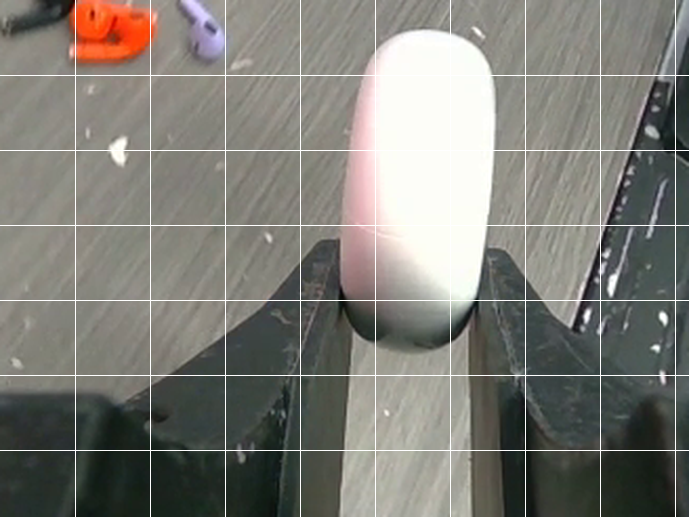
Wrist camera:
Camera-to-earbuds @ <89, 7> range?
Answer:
It's about 31.0 centimetres away.
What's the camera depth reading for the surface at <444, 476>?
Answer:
The camera is 30.4 centimetres from the surface at <444, 476>.
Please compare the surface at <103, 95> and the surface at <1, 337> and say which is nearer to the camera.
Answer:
It's the surface at <1, 337>.
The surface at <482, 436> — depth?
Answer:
Looks like 10.7 centimetres.
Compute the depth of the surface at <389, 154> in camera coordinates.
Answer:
About 10.7 centimetres from the camera.
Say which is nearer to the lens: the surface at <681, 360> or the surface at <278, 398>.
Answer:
The surface at <278, 398> is the nearer one.
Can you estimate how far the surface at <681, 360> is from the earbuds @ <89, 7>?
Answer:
The distance is about 28.7 centimetres.
